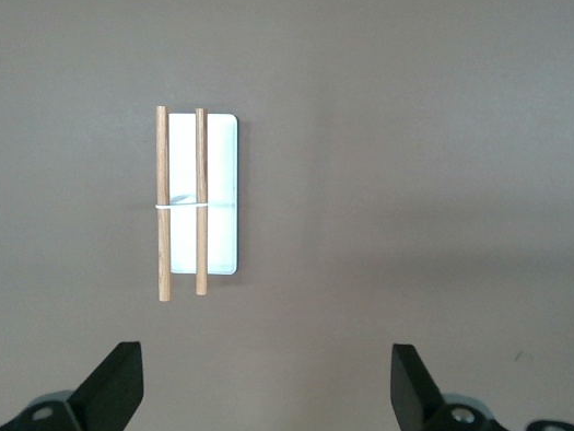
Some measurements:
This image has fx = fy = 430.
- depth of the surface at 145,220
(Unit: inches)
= 25.7
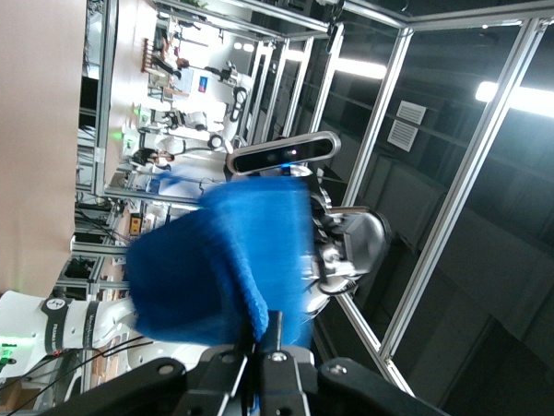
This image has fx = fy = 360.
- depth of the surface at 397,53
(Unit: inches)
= 54.3
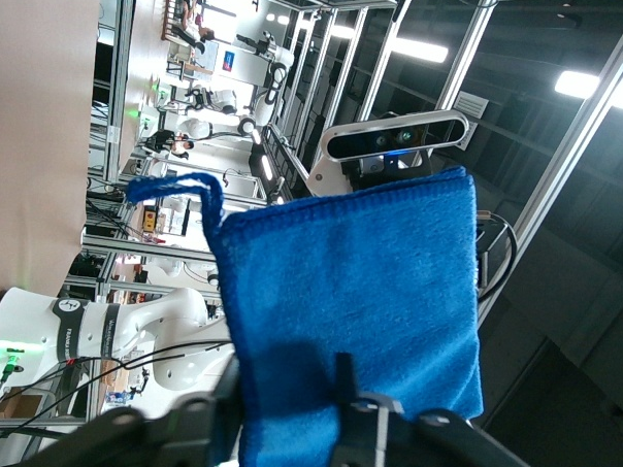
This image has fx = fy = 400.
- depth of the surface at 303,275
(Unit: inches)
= 5.8
